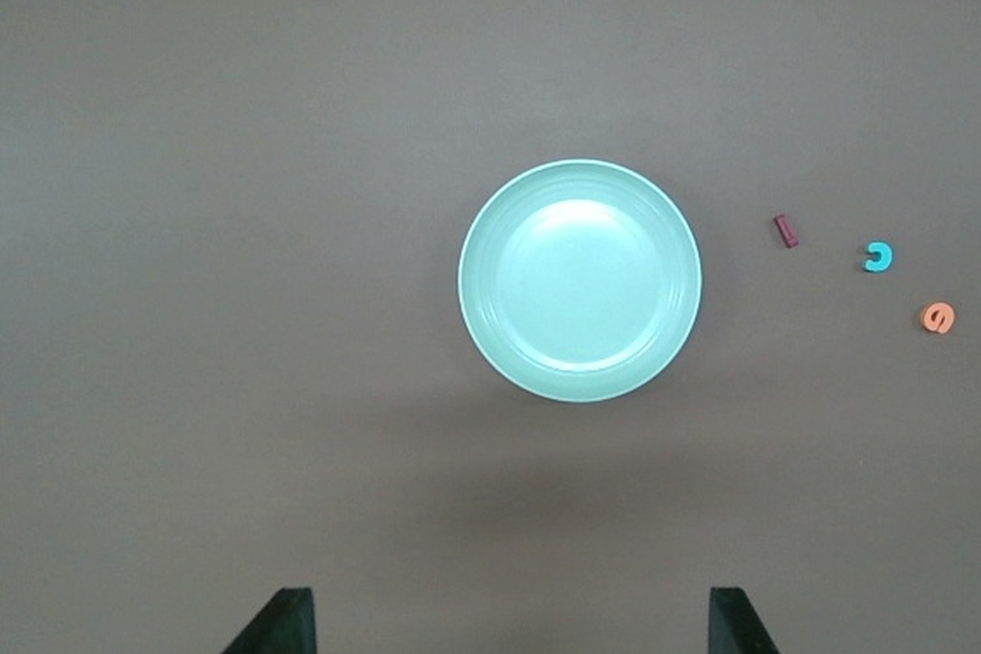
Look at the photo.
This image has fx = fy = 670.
- Does the green plate at pixel (579, 264) appear on the left or right relative to the tool tip?
1) right
2) left
- 1
- How much farther forward along the tool axis is the green plate at pixel (579, 264) than the fingertips?
1) 18 cm
2) 191 cm
3) 88 cm
4) 40 cm
- 4
